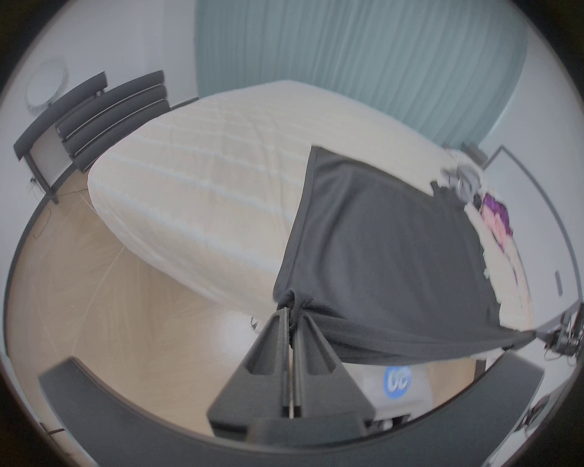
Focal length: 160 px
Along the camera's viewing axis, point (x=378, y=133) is 0.530 m out.
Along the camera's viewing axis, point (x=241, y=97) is 0.501 m out.
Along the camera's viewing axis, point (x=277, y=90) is 0.654 m out.
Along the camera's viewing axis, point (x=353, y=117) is 0.581 m out.
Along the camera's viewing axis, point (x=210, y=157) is 0.261 m out.
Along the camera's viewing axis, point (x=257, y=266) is 0.187 m out.
